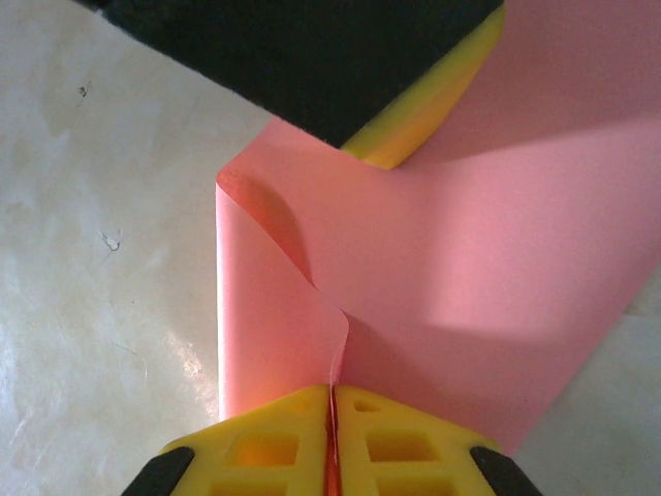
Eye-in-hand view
Input: How should the jaws travel relative to themselves to get to the pink sheet near (480, 264)?
A) 0.035 m right; 0.029 m down; 0.015 m forward B) 0.035 m left; 0.029 m down; 0.015 m forward C) 0.035 m right; 0.029 m up; 0.015 m forward D) 0.035 m left; 0.029 m up; 0.015 m forward
Output: C
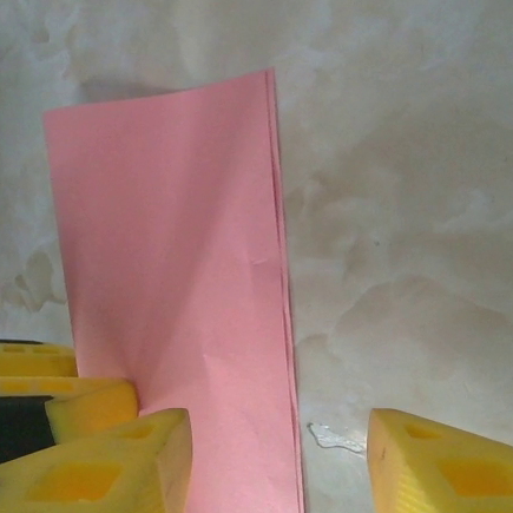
Input: How should the jaws travel relative to themselves to get to the paper near (165, 181)?
A) 0.038 m right; 0.028 m up; 0.083 m forward B) 0.038 m left; 0.028 m down; 0.083 m forward C) 0.038 m right; 0.028 m down; 0.083 m forward D) 0.038 m left; 0.028 m up; 0.083 m forward
Output: D
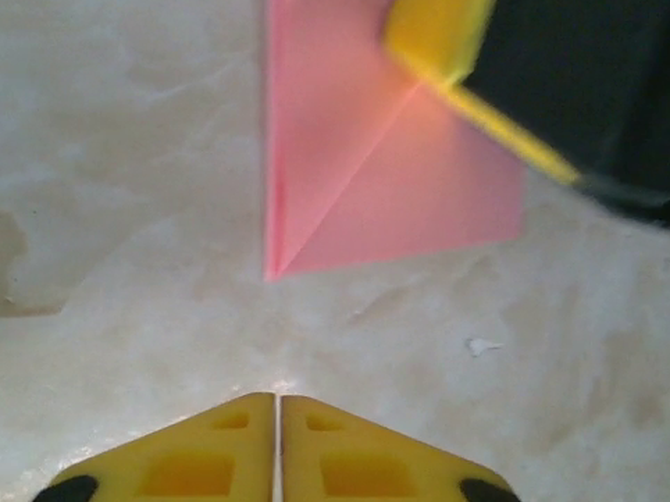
Input: How should the jaws travel relative to themselves to get to the paper near (381, 175)?
A) 0.029 m right; 0.015 m up; 0.077 m forward B) 0.029 m left; 0.015 m up; 0.077 m forward
Output: A
